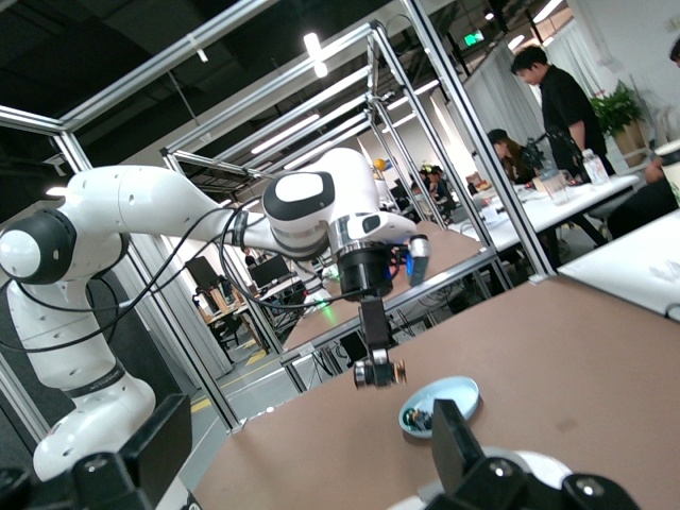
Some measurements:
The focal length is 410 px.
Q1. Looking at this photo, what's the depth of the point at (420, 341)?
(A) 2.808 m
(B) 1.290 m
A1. B

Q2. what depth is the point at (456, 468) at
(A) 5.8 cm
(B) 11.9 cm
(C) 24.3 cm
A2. B

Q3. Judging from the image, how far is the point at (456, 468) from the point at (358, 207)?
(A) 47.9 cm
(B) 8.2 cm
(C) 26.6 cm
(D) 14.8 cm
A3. A

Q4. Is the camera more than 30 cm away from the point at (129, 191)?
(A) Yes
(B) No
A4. A

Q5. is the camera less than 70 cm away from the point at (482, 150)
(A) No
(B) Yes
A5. A

